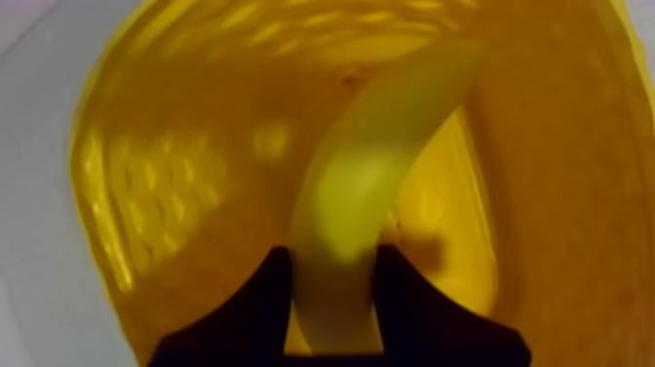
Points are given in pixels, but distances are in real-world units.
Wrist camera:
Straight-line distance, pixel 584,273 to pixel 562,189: 4 centimeters.
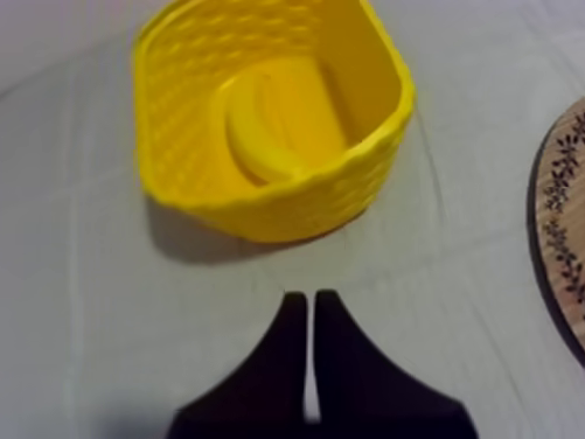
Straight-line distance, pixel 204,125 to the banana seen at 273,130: 7 centimeters.
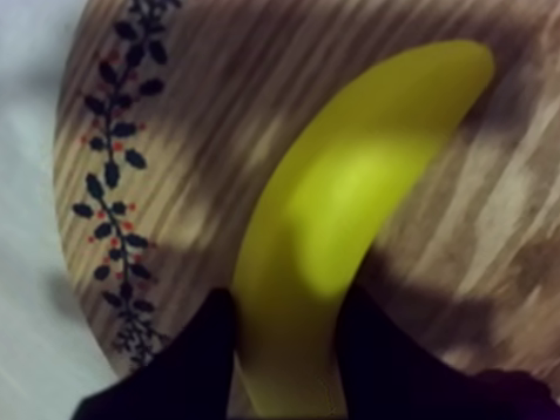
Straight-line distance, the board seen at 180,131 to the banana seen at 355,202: 6 centimeters.
